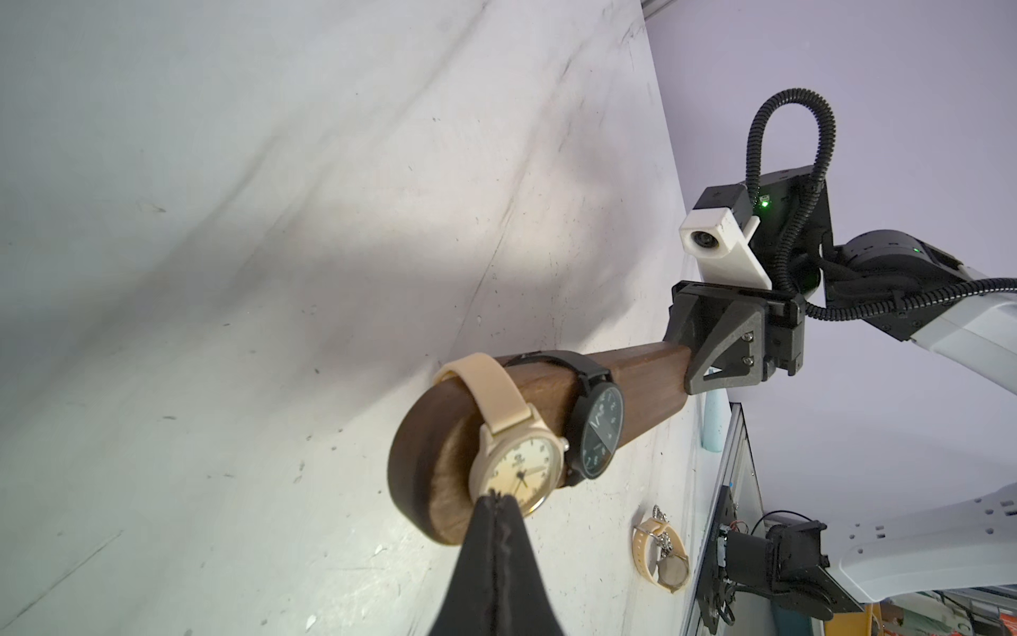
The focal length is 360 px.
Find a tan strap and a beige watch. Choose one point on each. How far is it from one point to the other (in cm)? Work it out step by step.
Tan strap: at (499, 400), depth ≈ 10.9 cm
Beige watch: at (520, 458), depth ≈ 10.6 cm
Difference across the image ≈ 1.6 cm
Depth difference = 10.9 - 10.6 = 0.3 cm
Distance = √(difference across the image² + depth difference²) = √(1.6² + 0.3²) = 1.6 cm
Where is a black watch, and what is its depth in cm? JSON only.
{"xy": [595, 422], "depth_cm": 14.7}
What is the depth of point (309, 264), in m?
0.162
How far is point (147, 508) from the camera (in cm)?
11.8
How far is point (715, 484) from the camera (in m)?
0.577
